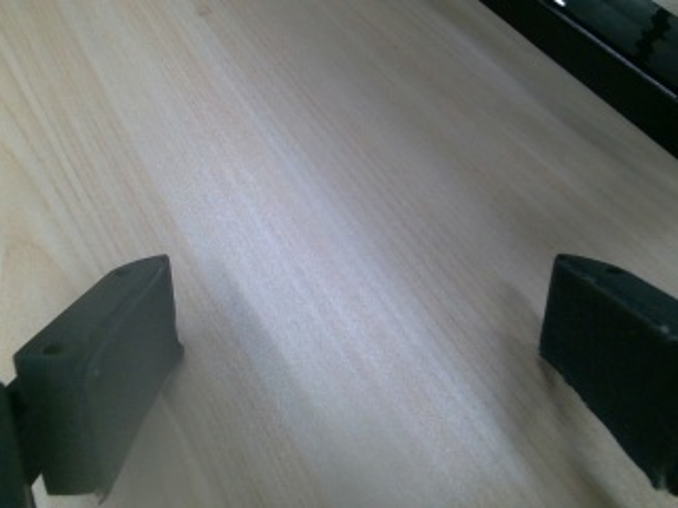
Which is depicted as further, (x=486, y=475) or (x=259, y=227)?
(x=259, y=227)

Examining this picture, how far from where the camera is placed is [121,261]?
0.111 m

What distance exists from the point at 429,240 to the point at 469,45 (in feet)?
0.249

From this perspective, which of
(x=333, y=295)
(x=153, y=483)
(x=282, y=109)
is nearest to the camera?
(x=153, y=483)

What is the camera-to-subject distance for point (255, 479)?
0.292 feet

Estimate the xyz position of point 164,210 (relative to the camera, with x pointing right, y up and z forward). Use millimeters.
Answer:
(-46, 11, 118)

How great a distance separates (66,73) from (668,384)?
17.1 cm

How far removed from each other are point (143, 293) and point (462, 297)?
0.229 ft

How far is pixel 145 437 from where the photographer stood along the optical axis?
9.2 centimetres

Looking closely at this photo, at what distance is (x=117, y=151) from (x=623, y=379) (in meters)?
0.130

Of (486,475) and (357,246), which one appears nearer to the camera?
(486,475)

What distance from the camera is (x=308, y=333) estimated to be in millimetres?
103

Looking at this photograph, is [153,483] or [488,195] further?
[488,195]

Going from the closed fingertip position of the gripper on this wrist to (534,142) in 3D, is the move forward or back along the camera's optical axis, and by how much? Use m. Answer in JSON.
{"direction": "forward", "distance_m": 0.019}

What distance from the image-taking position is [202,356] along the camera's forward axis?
100mm

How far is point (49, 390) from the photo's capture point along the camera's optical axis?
5.7 cm

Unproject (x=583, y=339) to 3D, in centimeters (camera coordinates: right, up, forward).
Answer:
(4.1, -1.4, 7.9)

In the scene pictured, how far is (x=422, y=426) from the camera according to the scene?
0.310ft

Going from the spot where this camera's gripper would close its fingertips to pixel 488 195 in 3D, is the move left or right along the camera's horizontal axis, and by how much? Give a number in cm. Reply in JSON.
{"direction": "right", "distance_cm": 3.6}

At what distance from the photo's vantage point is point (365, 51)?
5.87 inches

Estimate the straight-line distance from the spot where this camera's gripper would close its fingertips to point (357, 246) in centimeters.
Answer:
0.8

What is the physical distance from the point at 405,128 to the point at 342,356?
70mm

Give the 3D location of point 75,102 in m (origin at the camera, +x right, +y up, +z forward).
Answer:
(-0.081, 0.047, 0.137)

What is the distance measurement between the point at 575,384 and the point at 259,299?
0.066 meters

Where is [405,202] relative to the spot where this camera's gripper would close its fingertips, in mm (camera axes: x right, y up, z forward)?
(14, 20, 8)

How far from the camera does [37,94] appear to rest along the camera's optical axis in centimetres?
13.8

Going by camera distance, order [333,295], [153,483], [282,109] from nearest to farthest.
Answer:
[153,483] → [333,295] → [282,109]
